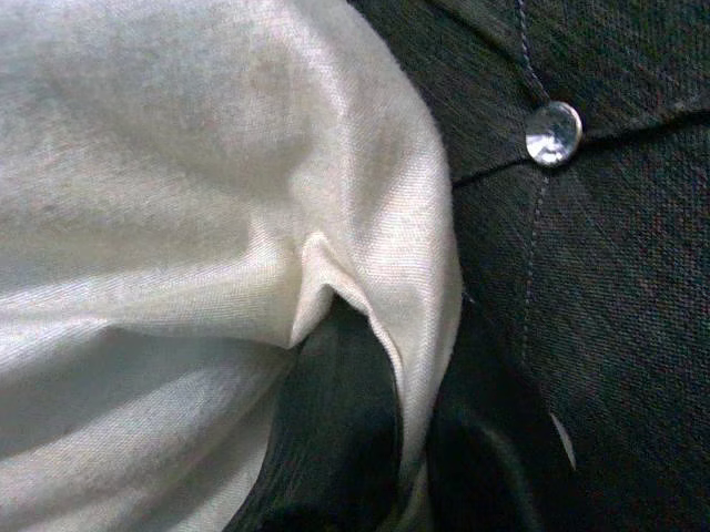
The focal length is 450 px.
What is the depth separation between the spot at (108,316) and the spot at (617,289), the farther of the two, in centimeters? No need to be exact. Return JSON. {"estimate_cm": 2}
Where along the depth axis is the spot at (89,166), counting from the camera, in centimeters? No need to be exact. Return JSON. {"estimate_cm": 6}
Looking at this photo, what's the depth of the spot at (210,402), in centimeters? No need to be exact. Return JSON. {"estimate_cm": 7}
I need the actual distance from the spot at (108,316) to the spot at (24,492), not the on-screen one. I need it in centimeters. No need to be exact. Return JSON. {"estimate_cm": 3}
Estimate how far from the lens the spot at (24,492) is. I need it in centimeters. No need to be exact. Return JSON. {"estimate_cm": 7}
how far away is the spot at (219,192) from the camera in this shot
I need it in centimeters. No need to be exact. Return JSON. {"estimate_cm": 7}
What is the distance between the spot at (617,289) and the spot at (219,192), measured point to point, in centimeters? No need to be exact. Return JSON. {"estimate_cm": 8}
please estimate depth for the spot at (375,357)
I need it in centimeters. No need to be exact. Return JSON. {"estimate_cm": 6}
